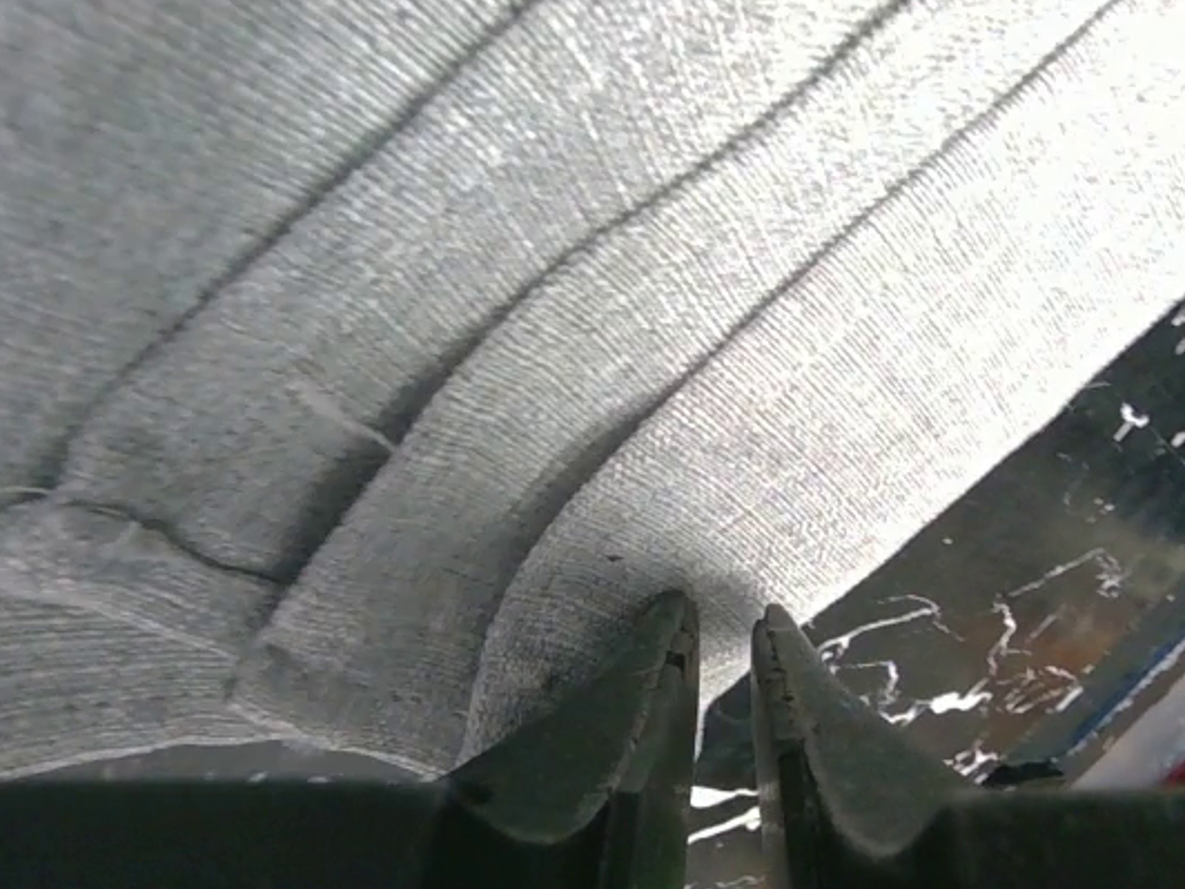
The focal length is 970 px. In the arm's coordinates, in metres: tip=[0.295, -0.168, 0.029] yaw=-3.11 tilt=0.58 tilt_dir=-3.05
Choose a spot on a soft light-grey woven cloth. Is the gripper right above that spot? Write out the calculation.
Soft light-grey woven cloth: at (422, 299)
Spot straight below the gripper: (715, 606)
Gap right in the picture ≈ -0.028 m
Gap up in the picture ≈ 0.063 m
Picture right, in the arm's axes = (cos(yaw), sin(yaw)) = (cos(-3.11), sin(-3.11)) = (-1.000, -0.032)
Picture up, in the arm's axes = (-sin(yaw), cos(yaw)) = (0.032, -1.000)
Move = gap right × picture right + gap up × picture up = -0.028 × (-1.000, -0.032) + 0.063 × (0.032, -1.000) = (0.030, -0.062) m
New position = tip + move = (0.295, -0.168) + (0.030, -0.062) = (0.325, -0.230) m
Distance to move = √(0.030² + (-0.062)²) = 0.069 m
Lined up (within 0.02 m)? 0.069 ≥ 0.02, so no
